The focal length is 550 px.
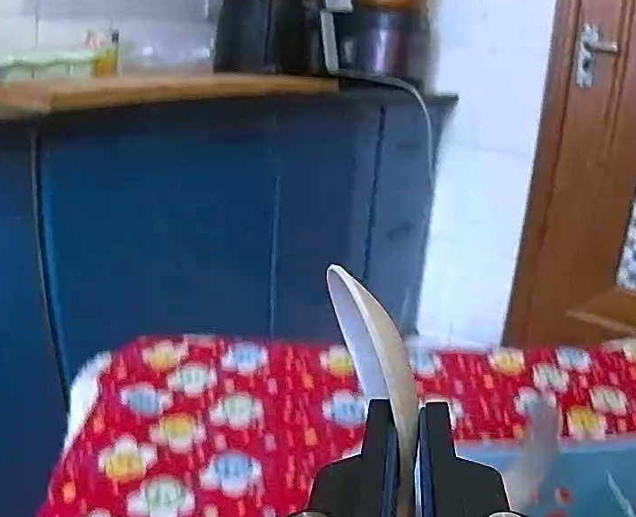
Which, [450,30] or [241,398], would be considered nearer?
[241,398]

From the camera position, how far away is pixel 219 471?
346mm

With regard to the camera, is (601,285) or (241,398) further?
(601,285)

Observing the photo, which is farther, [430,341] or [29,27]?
[430,341]

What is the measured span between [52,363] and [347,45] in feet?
3.603

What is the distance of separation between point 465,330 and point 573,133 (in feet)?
2.324

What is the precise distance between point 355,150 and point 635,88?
0.788 meters

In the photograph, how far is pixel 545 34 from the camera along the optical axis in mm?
1349

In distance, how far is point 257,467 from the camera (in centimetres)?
35.4

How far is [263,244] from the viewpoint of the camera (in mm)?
998

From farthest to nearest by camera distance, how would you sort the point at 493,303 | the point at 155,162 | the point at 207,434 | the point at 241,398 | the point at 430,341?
the point at 430,341 → the point at 493,303 → the point at 155,162 → the point at 241,398 → the point at 207,434

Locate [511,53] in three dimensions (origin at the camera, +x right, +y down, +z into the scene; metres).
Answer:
(0.528, -0.586, 1.417)

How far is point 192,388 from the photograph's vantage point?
43.8cm

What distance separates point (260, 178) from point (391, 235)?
1.965 ft

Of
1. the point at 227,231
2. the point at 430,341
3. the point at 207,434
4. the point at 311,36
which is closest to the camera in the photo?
the point at 207,434

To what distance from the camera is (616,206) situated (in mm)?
1362

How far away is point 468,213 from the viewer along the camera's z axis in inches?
63.44

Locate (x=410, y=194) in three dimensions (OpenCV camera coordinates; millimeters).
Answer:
(251, -175, 1495)

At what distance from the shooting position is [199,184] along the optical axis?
82.0 centimetres

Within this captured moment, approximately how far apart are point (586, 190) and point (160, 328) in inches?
46.17

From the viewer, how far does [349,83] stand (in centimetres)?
122.9

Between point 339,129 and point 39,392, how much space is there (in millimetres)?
754

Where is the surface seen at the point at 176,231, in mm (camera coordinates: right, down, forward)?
(-212, -40, 805)
